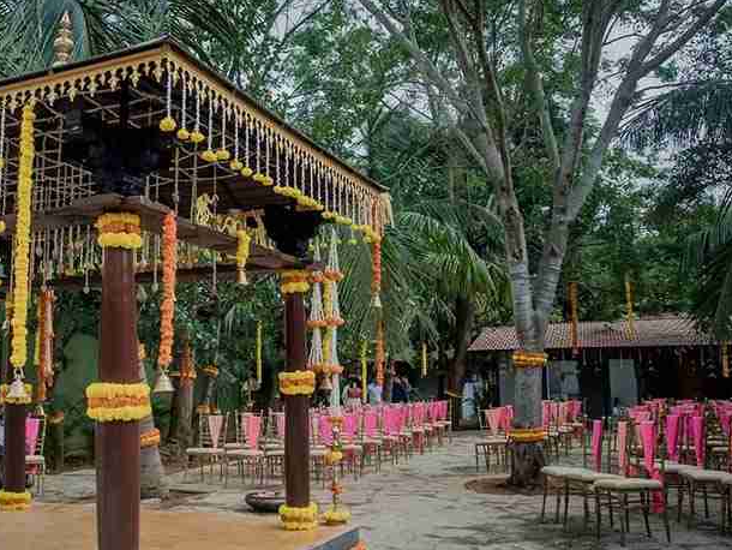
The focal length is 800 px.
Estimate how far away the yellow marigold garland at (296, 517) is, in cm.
728.9
